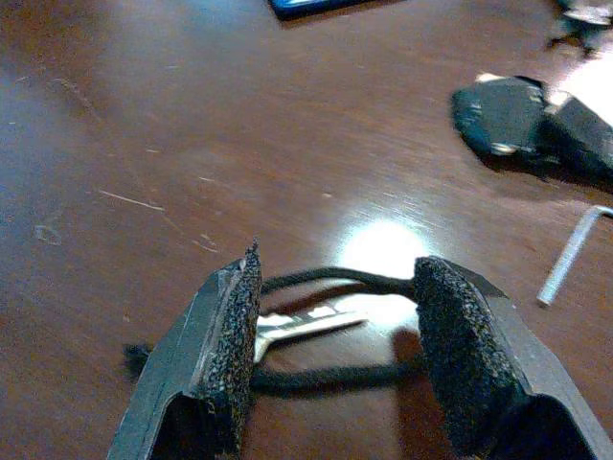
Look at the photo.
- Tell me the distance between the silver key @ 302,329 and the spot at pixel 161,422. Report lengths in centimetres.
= 6.8
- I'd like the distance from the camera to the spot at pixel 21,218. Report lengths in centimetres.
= 16.3
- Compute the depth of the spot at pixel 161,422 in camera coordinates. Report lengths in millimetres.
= 62
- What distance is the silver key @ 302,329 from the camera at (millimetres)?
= 127
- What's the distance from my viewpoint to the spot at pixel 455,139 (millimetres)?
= 175
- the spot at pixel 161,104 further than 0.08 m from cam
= Yes.
